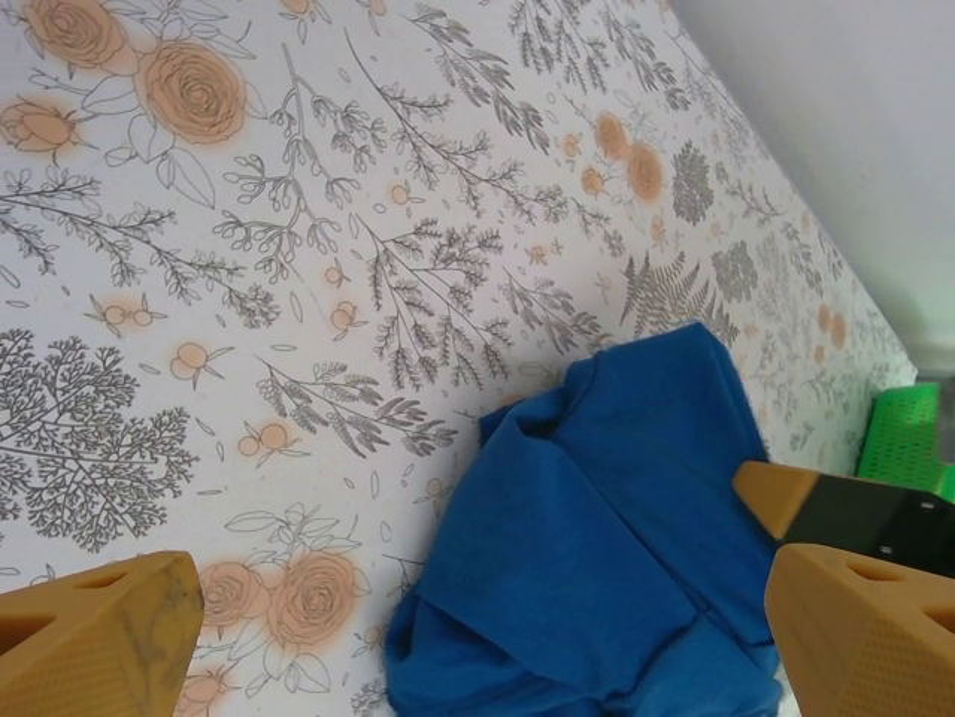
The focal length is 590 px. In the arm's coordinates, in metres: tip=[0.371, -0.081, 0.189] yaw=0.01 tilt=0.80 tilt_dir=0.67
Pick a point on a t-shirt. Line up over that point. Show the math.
T-shirt: at (627, 523)
Spot straight below the gripper: (202, 455)
Offset right in the image: about 0.180 m
Offset up in the image: about -0.046 m
Image right, in the arm's axes = (cos(yaw), sin(yaw)) = (cos(0.01), sin(0.01)) = (1.000, 0.010)
Image up, in the arm's axes = (-sin(yaw), cos(yaw)) = (-0.010, 1.000)
Move = offset right * image right + offset up * image up = 0.180 * (1.000, 0.010) + (-0.046) * (-0.010, 1.000) = (0.180, -0.044) m
Goal = tip + move = (0.371, -0.081) + (0.180, -0.044) = (0.551, -0.125) m
Length of the move = sqrt(0.180^2 + (-0.044)^2) = 0.185 m
Lined up already (within 0.02 m)? 0.185 >= 0.02, so no
